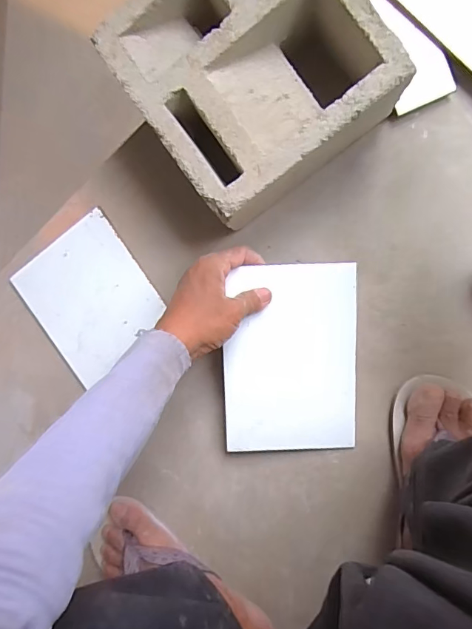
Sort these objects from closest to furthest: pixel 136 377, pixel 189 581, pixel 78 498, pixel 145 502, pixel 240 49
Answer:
pixel 78 498
pixel 136 377
pixel 240 49
pixel 189 581
pixel 145 502

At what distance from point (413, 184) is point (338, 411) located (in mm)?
243

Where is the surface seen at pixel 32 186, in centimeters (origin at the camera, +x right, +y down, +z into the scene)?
(-30.7, -19.4, 65.4)

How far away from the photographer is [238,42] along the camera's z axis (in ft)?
1.165

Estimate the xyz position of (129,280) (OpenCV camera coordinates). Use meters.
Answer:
(-0.121, -0.039, 0.489)

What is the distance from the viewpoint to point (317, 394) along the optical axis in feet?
1.498

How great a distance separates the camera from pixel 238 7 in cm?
34.9

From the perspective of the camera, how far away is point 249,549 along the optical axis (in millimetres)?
497

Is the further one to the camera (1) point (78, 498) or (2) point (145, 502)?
(2) point (145, 502)

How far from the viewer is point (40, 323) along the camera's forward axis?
0.509 meters

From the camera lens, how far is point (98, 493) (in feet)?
0.930

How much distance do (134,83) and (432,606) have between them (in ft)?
1.308

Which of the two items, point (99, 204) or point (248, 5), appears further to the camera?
point (99, 204)

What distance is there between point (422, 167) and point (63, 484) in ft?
1.363

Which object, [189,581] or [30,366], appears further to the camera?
[30,366]

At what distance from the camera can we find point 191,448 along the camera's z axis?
495 mm

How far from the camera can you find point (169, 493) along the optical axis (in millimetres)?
504

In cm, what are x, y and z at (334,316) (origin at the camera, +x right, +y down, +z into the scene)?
(10.0, 0.2, 43.6)

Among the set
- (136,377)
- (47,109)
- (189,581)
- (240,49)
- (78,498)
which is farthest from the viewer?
(47,109)

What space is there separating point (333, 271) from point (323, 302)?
3.2cm

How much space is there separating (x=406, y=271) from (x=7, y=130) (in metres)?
0.606

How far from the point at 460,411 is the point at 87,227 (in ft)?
1.436

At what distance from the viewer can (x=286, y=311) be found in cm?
43.5
